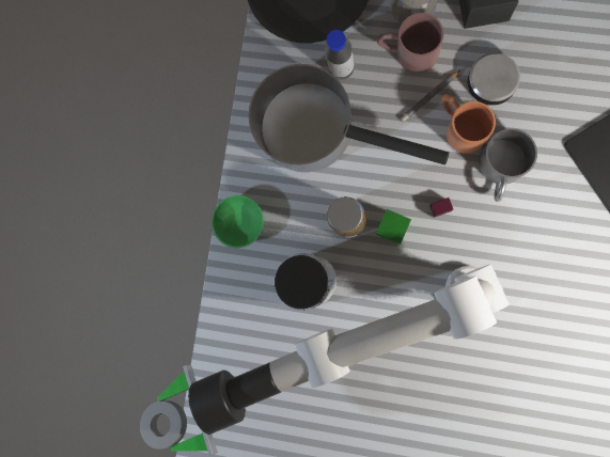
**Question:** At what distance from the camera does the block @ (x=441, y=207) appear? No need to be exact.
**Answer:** ~104 cm

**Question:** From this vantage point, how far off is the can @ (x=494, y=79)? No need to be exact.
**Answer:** ~104 cm

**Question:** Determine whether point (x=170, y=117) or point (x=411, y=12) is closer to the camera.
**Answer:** Point (x=411, y=12)

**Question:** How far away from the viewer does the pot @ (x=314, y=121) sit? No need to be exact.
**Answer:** ~110 cm

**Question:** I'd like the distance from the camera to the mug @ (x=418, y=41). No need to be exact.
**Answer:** ~109 cm

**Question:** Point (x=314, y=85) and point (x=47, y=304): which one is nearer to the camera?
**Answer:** Point (x=314, y=85)

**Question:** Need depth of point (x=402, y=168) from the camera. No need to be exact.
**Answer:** ~108 cm

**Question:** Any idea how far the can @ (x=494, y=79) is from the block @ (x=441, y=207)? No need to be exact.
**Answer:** ~24 cm

